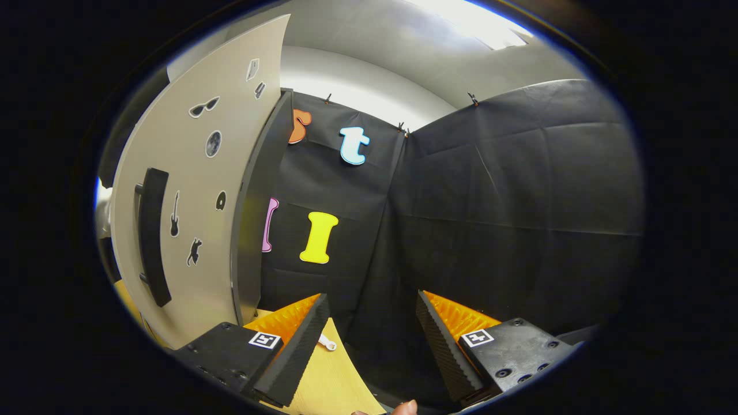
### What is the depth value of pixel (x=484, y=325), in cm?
Looks like 7.4 centimetres.

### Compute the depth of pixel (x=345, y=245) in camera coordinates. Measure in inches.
Looks like 42.6 inches.

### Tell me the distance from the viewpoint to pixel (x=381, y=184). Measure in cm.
It's about 119.7 centimetres away.

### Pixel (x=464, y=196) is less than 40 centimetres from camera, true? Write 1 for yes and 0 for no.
0

